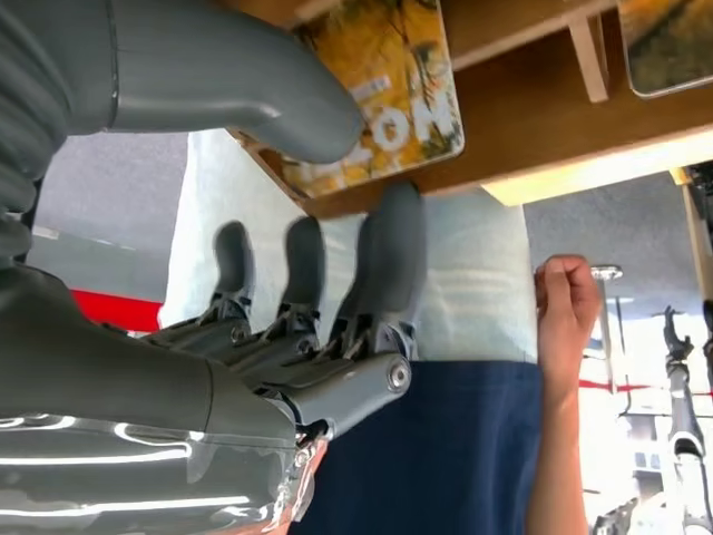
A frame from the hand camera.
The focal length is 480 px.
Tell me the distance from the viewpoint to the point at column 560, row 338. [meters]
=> Its depth is about 0.476 m.
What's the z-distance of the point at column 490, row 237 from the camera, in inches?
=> Estimated at 18.8 in.
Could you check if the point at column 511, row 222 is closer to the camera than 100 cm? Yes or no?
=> Yes.
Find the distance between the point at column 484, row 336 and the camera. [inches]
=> The depth is 17.2 in.
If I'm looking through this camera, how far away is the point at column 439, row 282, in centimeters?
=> That's 45.6 cm.
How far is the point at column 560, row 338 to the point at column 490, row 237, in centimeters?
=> Looks like 12.2 cm.
